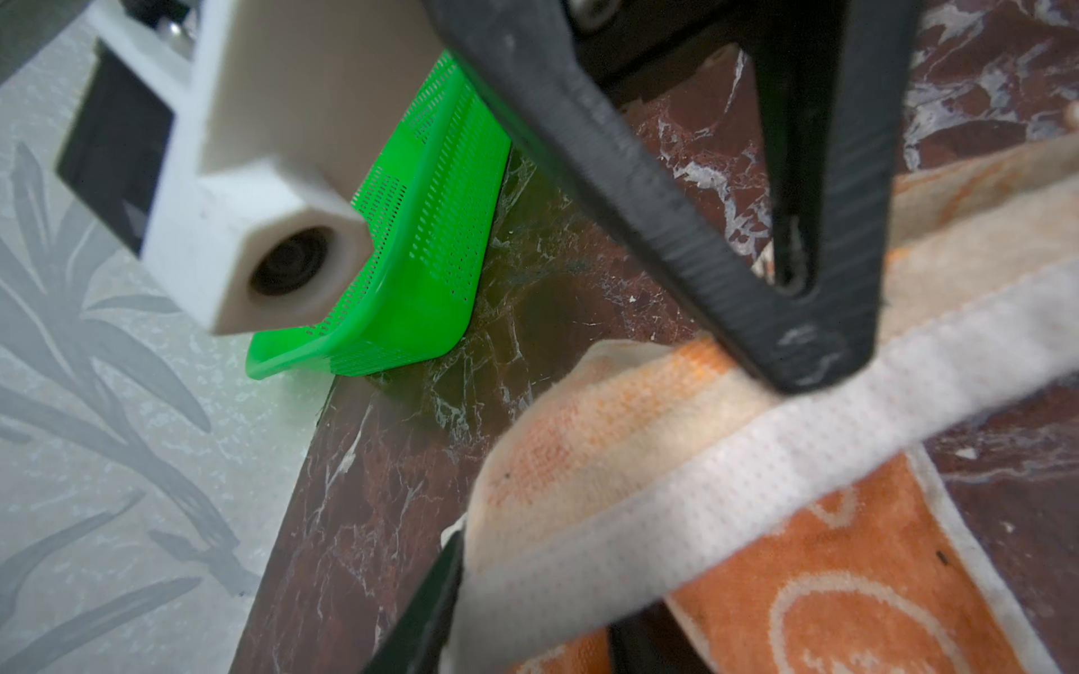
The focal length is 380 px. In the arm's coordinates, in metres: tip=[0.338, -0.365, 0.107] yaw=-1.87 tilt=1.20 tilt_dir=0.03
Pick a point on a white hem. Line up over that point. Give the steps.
White hem: pixel (729, 467)
Spot straight below the gripper: (683, 578)
Offset right in the picture: about 0.052 m
Offset up in the picture: about 0.007 m
Picture right, in the arm's axes = (cos(yaw), sin(yaw)) = (cos(-1.87), sin(-1.87)) = (-0.295, -0.956)
Picture up, in the arm's axes = (-sin(yaw), cos(yaw)) = (0.956, -0.295)
Move = offset right * picture right + offset up * picture up = 0.052 * (-0.295, -0.956) + 0.007 * (0.956, -0.295) = (-0.009, -0.052) m
New position = tip + move = (0.338, -0.365) + (-0.009, -0.052) = (0.329, -0.417) m
Distance to move = sqrt((-0.009)^2 + (-0.052)^2) = 0.053 m
Lined up before the move (within 0.02 m)? 0.053 >= 0.02, so no
